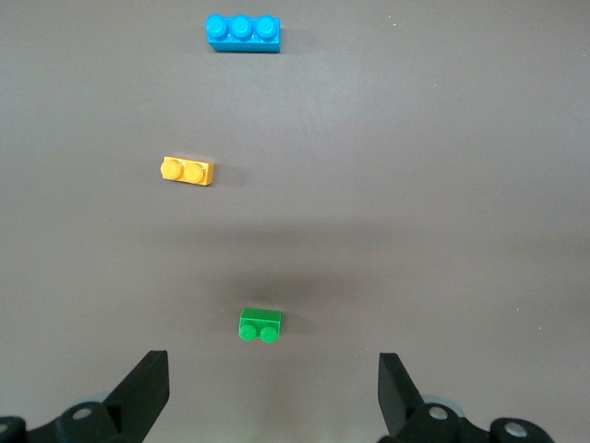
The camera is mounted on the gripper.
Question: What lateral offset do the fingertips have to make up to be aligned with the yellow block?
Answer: Left by 15.5 cm

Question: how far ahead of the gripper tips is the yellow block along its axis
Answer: 34.1 cm

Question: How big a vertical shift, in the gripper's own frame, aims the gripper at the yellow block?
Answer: Up by 10.9 cm

